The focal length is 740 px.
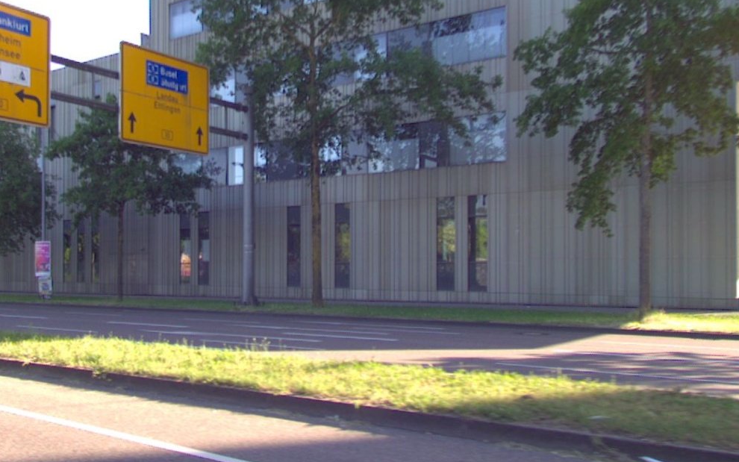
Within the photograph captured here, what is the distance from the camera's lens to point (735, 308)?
1016 inches

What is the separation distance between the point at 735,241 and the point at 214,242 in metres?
21.8

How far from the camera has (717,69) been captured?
63.1 ft

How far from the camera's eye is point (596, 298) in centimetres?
2779

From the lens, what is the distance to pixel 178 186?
30.3 metres

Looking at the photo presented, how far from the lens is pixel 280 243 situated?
34.5 meters

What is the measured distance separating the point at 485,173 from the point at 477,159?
2.56ft

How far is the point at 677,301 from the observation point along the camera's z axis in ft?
87.2

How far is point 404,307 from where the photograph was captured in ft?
89.6

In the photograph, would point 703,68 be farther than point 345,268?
No

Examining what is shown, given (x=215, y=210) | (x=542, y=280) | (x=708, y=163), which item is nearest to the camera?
(x=708, y=163)

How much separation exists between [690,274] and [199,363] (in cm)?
2153

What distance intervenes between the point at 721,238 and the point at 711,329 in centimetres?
831

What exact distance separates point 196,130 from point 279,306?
8.33 metres

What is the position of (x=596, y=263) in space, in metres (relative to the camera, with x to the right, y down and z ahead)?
(7.75, 1.13, 27.83)

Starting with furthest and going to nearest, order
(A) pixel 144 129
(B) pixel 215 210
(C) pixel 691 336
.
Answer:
(B) pixel 215 210
(A) pixel 144 129
(C) pixel 691 336

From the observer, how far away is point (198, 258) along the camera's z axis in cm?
3712

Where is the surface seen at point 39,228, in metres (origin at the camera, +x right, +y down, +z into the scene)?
(-17.15, -0.13, 36.68)

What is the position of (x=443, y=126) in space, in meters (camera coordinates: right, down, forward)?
(2.39, -3.39, 25.93)

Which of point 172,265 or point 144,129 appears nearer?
point 144,129

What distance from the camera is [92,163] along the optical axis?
95.5 ft

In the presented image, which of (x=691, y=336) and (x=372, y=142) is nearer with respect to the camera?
(x=691, y=336)

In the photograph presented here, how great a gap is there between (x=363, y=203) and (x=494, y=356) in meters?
20.4
